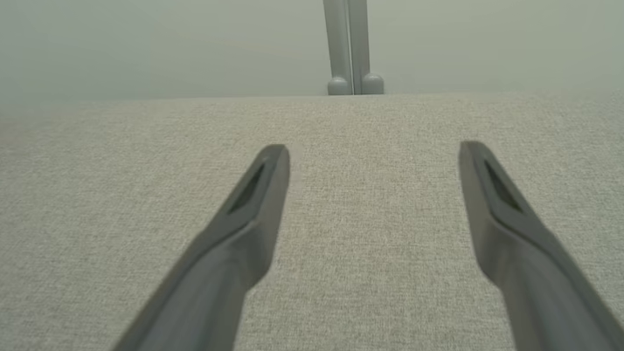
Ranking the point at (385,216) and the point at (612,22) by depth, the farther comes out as the point at (612,22).
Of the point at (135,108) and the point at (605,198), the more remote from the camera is the point at (135,108).
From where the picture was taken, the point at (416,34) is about 26.1 inches away.
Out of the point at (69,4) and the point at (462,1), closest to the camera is the point at (462,1).
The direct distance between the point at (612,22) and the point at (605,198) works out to 19.6 inches.
